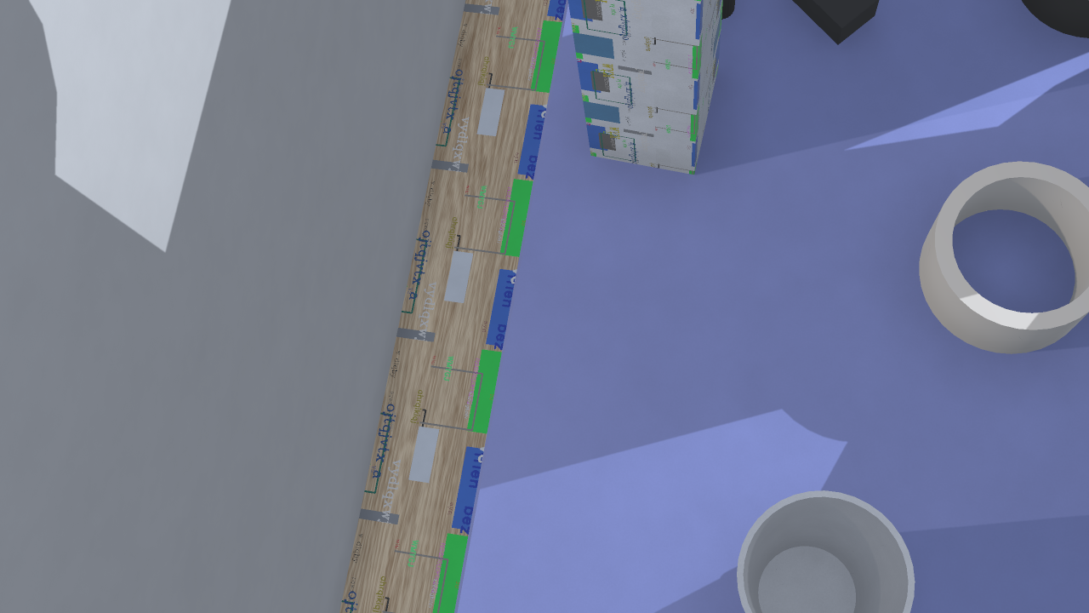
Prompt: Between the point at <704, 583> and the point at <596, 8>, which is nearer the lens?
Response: Closer: the point at <596, 8>

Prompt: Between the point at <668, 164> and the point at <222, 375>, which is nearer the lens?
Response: Closer: the point at <668, 164>

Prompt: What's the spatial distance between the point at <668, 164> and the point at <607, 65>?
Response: My estimate is 118 mm.

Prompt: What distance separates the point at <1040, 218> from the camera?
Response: Somewhere near 757 mm.

